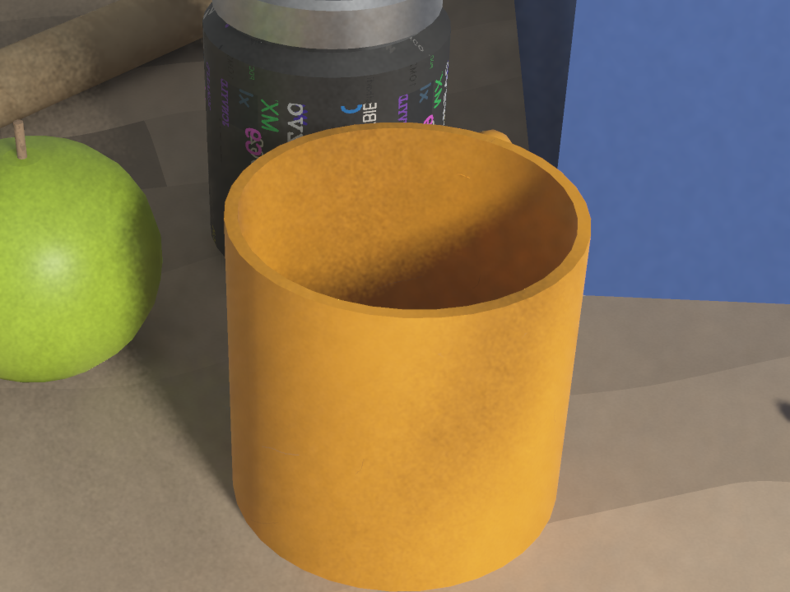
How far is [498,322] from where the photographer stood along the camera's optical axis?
1.039ft

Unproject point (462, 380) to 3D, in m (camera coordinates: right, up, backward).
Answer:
(0.014, -0.018, -0.322)

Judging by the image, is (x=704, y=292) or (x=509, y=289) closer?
(x=509, y=289)

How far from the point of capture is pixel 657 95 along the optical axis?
1.376ft

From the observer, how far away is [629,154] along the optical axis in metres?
0.430

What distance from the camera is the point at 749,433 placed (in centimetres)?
40.8

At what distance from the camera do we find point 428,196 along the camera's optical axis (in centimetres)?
38.7

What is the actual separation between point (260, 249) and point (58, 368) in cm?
6.7

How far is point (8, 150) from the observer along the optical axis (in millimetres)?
393

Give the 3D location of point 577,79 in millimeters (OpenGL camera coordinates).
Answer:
(50, 60, -417)

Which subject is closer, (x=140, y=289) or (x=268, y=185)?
(x=268, y=185)

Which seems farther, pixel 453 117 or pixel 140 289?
pixel 453 117

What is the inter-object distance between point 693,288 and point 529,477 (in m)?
0.127

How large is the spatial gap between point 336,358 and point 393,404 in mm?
16

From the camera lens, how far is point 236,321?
1.121 feet

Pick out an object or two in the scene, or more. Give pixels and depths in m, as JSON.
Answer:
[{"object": "mug", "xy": [394, 394], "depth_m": 0.322}]

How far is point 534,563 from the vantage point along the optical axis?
0.365 meters

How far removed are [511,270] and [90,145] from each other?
197mm
